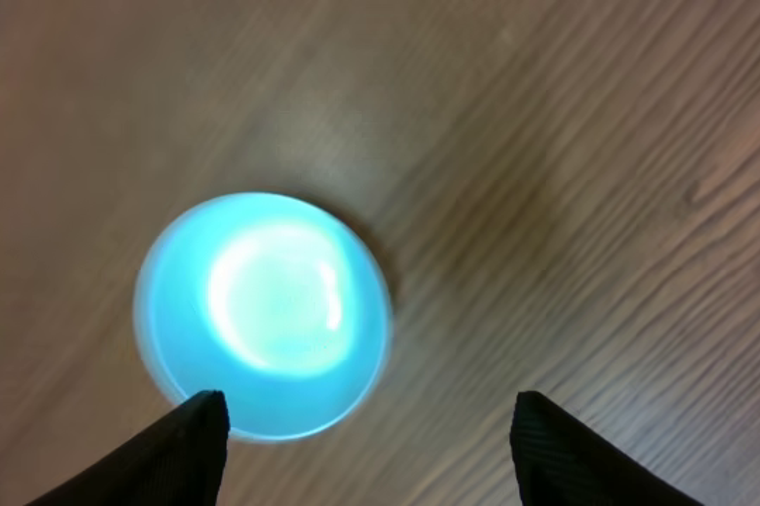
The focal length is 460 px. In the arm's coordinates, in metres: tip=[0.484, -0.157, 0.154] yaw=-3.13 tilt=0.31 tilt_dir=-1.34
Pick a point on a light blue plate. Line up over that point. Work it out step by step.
Light blue plate: at (263, 302)
Where the gripper would land: (383, 278)
Error right in the image: about -0.067 m
Error up in the image: about -0.015 m
Image right, in the arm's axes = (cos(yaw), sin(yaw)) = (cos(-3.13), sin(-3.13)) = (-1.000, -0.012)
Image up, in the arm's axes = (-sin(yaw), cos(yaw)) = (0.012, -1.000)
Move = error right * image right + error up * image up = -0.067 * (-1.000, -0.012) + (-0.015) * (0.012, -1.000) = (0.067, 0.016) m
Goal = tip + move = (0.484, -0.157) + (0.067, 0.016) = (0.551, -0.141) m
Distance to move = sqrt(0.067^2 + 0.016^2) = 0.069 m
Already lined up (within 0.02 m)? 0.069 >= 0.02, so no
